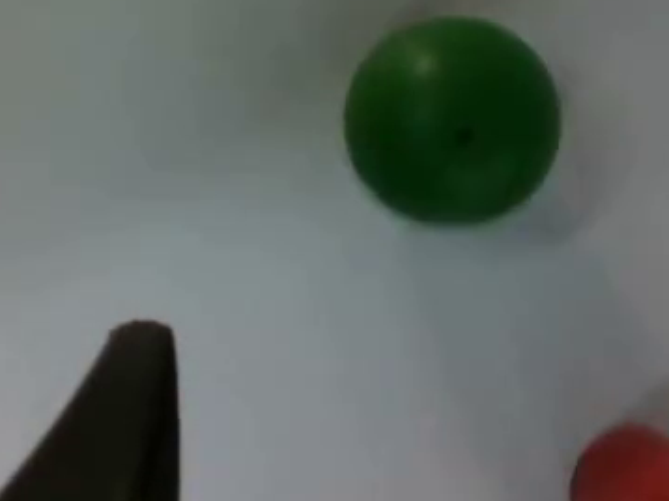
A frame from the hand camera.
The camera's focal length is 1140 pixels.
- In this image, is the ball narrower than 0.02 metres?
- No.
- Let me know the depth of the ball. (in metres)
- 0.217 metres.
